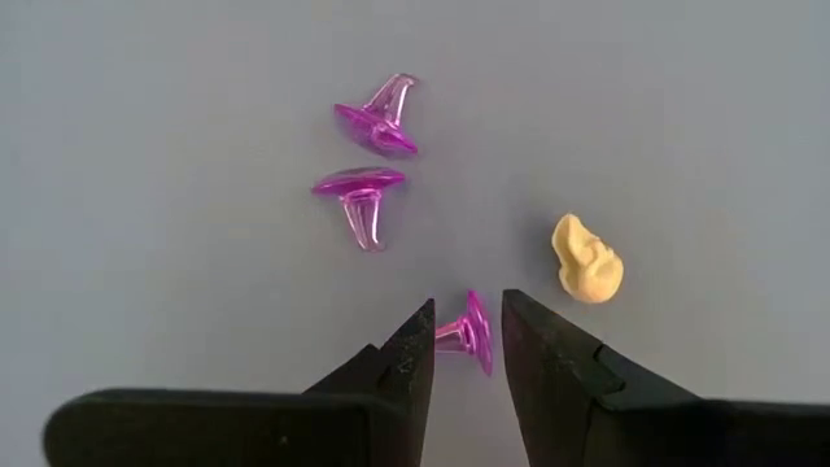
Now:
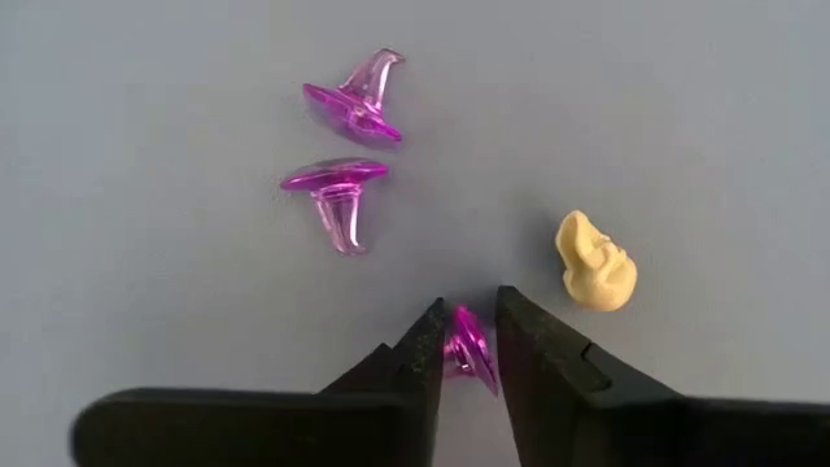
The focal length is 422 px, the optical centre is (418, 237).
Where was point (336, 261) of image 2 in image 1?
[358, 258]
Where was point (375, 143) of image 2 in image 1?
[394, 154]
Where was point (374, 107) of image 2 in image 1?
[393, 123]
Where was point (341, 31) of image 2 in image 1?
[366, 59]
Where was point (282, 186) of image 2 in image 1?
[313, 190]
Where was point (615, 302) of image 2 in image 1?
[603, 295]
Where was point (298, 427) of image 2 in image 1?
on the gripper
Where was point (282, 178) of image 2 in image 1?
[313, 184]
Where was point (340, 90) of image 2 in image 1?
[365, 109]
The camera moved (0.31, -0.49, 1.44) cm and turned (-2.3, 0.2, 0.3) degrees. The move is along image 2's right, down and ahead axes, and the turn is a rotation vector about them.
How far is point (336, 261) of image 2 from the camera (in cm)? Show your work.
In image 1: (358, 258)
Lens distortion: small
Corrected for the turn = (358, 258) rotated by (2.3, -0.2, -0.3) degrees = (357, 241)
Disparity in x = 357 - 336 = 21 px
Pixels from centre = 357 - 418 = -61 px
Depth = (focal length * move right - pixels from centre * move ahead) / disparity = (422 * 0.31 - (-61) * 1.44) / 21 = (130.82 - (-87.84)) / 21 = 218.66 / 21 = 10.4 cm
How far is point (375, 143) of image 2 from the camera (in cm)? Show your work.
In image 1: (394, 154)
Lens distortion: small
Corrected for the turn = (394, 154) rotated by (2.3, -0.2, -0.3) degrees = (392, 136)
Disparity in x = 392 - 375 = 17 px
Pixels from centre = 392 - 418 = -26 px
Depth = (focal length * move right - pixels from centre * move ahead) / disparity = (422 * 0.31 - (-26) * 1.44) / 17 = (130.82 - (-37.44)) / 17 = 168.26 / 17 = 9.9 cm
